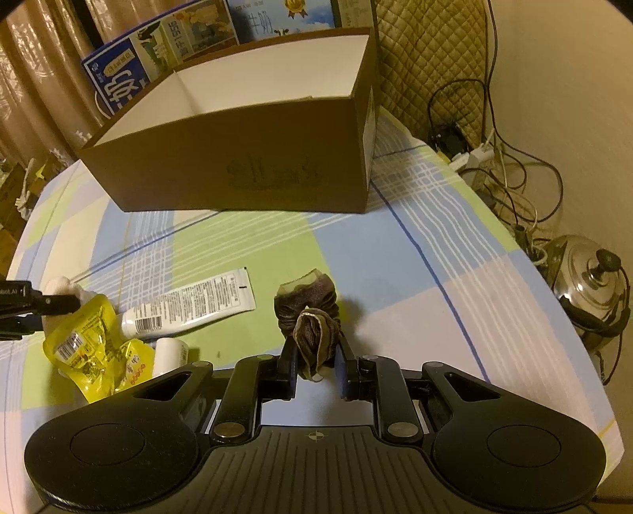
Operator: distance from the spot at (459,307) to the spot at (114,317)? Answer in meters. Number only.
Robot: 0.284
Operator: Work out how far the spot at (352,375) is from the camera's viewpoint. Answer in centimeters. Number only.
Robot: 9.2
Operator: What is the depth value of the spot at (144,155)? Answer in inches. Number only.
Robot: 9.8
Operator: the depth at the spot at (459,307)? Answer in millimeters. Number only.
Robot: 202
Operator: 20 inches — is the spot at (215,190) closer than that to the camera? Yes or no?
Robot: Yes
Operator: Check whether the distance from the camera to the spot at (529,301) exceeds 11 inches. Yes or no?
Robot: No
